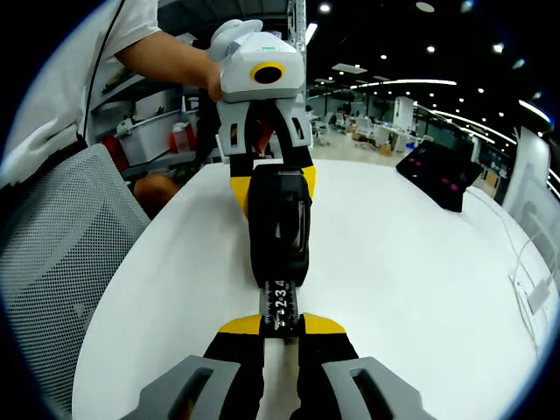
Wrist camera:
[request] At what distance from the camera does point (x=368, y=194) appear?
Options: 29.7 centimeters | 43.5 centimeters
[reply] 29.7 centimeters
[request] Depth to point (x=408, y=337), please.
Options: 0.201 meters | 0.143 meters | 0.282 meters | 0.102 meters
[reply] 0.102 meters
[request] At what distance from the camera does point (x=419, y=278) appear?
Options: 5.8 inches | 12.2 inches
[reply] 5.8 inches
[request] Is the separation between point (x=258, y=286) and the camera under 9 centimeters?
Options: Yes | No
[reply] No
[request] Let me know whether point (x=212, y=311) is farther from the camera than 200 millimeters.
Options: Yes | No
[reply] No
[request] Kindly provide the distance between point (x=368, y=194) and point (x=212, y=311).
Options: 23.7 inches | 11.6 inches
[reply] 11.6 inches
